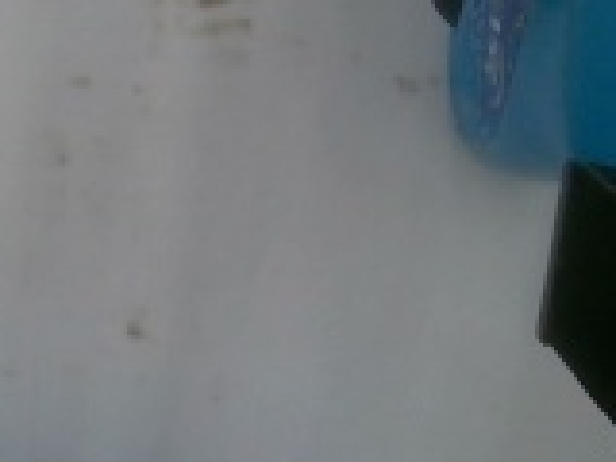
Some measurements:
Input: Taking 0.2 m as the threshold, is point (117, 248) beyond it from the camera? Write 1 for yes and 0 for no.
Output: 1
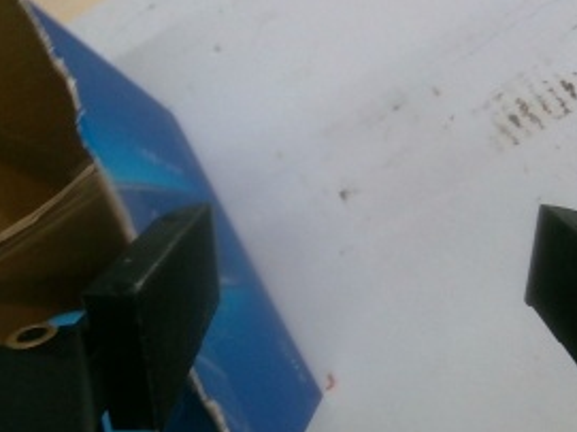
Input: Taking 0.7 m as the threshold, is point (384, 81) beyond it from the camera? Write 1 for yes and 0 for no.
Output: 0
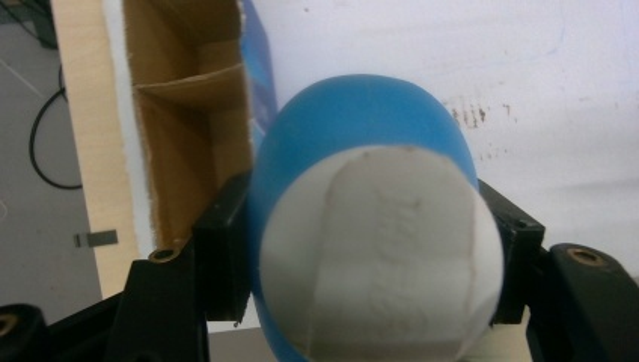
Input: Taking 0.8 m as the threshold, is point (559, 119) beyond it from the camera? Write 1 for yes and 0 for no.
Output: 0
